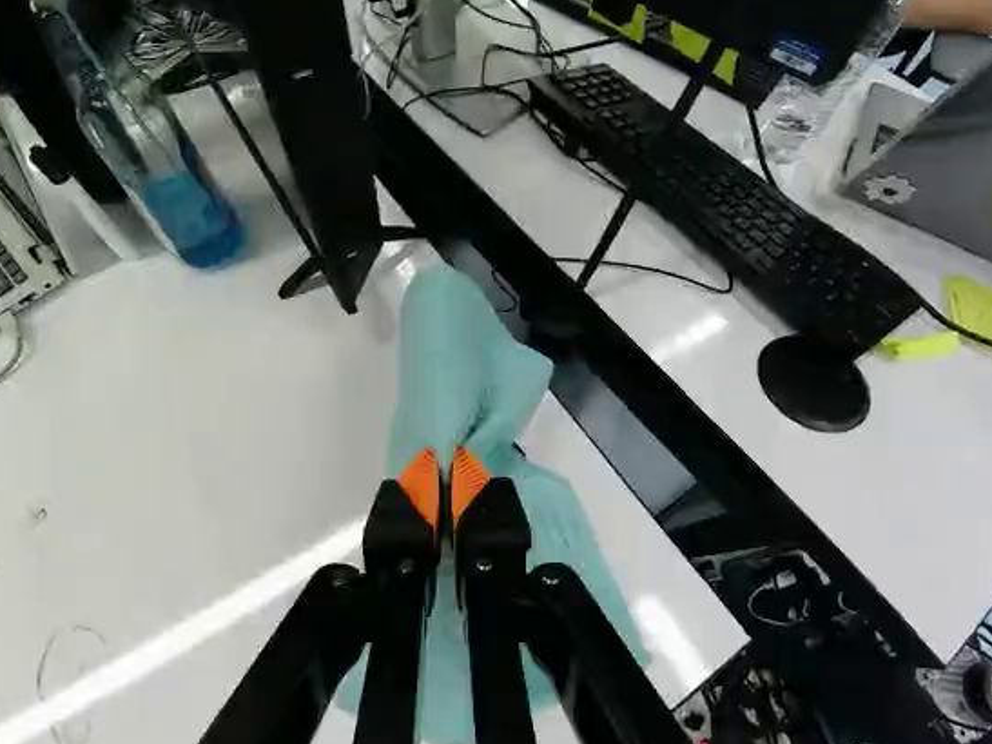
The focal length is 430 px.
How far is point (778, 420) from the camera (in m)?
0.35
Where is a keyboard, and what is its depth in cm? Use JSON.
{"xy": [816, 278], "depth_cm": 38.0}
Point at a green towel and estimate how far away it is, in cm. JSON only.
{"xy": [474, 387], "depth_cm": 19.9}
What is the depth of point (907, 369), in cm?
37.2
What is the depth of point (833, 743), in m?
0.72
